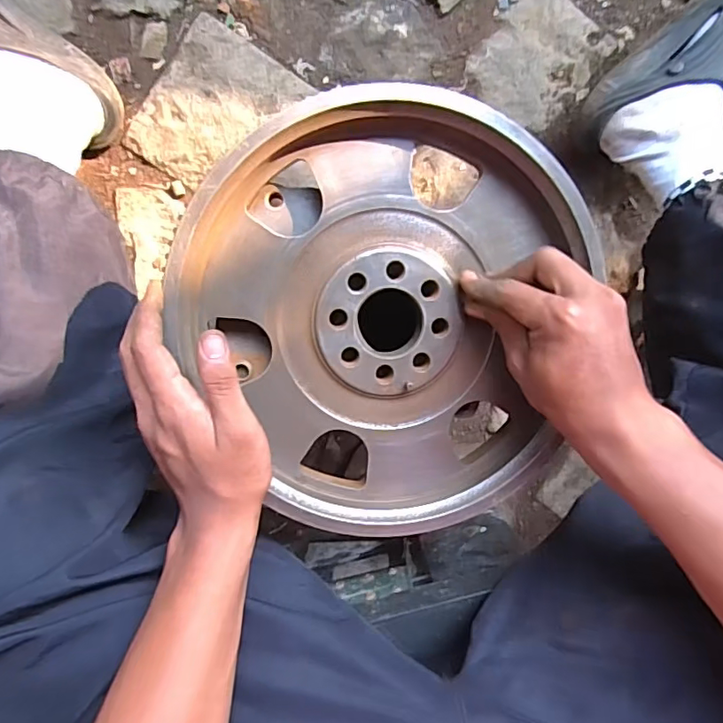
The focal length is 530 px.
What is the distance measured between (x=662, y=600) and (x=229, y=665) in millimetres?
289

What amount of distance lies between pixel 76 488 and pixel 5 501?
49 millimetres

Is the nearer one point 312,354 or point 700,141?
point 312,354

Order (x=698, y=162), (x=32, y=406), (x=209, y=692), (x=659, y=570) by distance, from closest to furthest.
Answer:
(x=209, y=692)
(x=659, y=570)
(x=32, y=406)
(x=698, y=162)

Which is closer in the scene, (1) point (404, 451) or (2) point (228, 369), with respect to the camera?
(2) point (228, 369)

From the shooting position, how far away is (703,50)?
0.562 meters

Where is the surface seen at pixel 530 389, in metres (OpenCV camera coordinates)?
(0.111, 0.018, 0.350)

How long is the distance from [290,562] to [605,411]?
264 mm

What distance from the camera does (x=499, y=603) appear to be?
1.383 feet

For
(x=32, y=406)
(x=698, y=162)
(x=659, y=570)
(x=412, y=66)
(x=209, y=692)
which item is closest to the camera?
(x=209, y=692)

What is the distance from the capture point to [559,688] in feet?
1.198

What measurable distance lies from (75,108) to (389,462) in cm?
49.2

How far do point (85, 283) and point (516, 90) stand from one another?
54.1 cm

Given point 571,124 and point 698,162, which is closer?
point 698,162

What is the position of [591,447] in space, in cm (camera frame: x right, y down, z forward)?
(14.2, 5.3, 32.9)

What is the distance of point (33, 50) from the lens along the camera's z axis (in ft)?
1.747

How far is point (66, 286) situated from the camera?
473 millimetres

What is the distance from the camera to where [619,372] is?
1.060ft

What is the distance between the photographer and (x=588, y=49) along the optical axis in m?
0.655

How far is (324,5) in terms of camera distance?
631 millimetres

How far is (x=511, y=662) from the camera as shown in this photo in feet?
1.261

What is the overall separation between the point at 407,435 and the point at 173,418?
178mm

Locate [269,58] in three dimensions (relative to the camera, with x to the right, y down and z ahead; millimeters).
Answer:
(-107, -354, 621)
